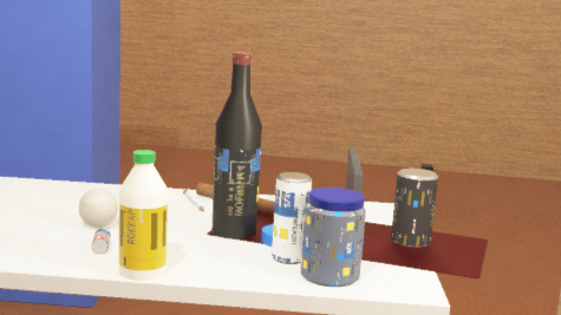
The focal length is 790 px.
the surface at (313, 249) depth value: 3.6 feet
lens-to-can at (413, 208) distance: 4.2 feet
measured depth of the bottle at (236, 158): 4.2 feet
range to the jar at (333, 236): 3.6 feet
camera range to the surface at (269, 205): 4.7 feet
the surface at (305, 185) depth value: 3.8 feet
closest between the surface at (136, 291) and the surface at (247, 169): the surface at (136, 291)
